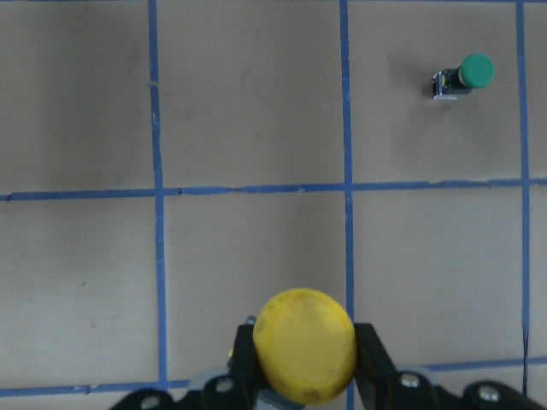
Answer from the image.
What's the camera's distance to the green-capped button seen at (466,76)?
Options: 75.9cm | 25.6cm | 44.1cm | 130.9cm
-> 44.1cm
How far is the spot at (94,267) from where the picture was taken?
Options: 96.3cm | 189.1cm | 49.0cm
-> 49.0cm
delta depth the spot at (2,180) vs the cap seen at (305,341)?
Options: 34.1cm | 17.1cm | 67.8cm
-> 34.1cm
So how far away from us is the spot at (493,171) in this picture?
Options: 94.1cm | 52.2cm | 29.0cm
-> 52.2cm
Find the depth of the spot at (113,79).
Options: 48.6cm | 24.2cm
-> 48.6cm
